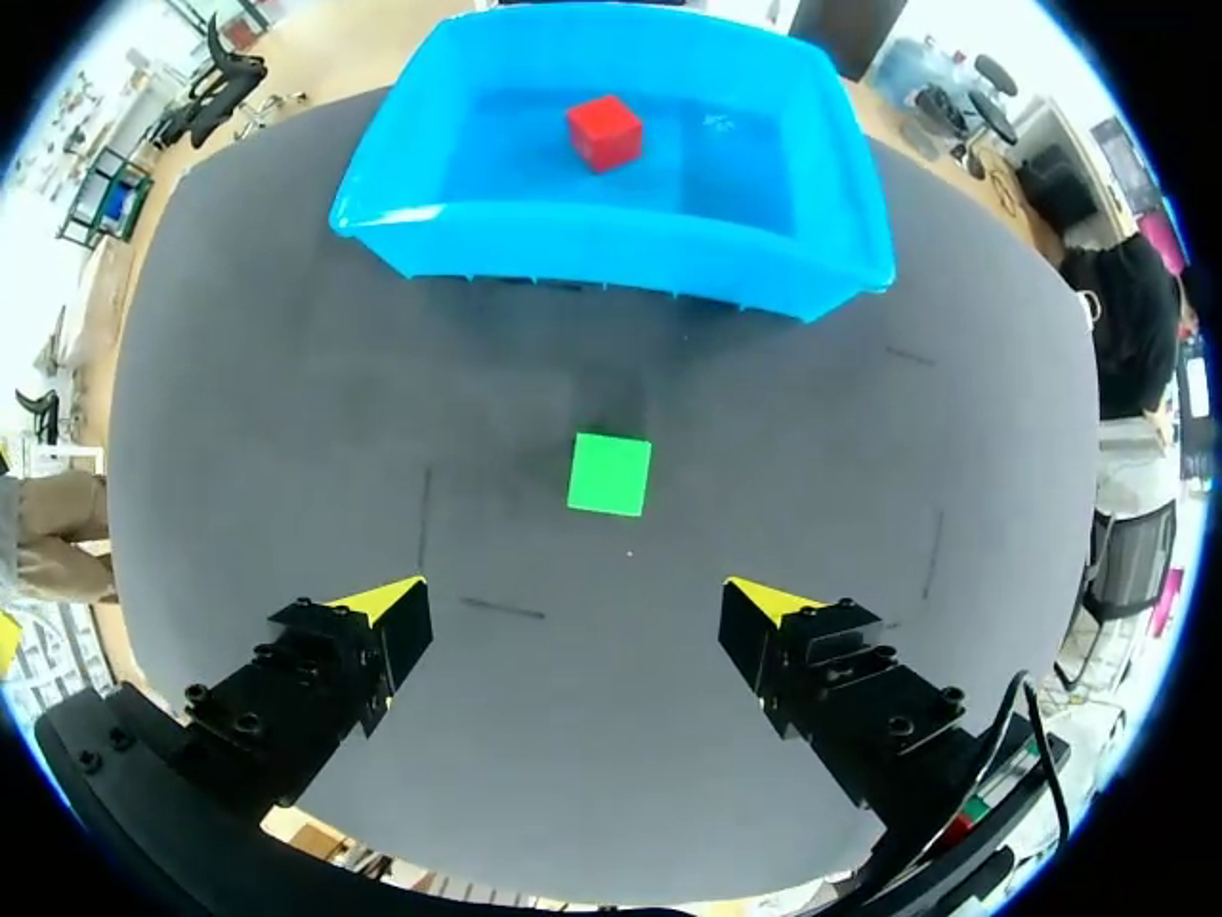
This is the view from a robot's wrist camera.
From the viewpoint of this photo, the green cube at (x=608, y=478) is 0.157 meters away.
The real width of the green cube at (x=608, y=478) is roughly 0.030 meters.
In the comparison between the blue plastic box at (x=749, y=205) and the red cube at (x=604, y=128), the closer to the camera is the red cube.
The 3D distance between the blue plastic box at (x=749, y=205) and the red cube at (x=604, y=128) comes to 0.089 meters.
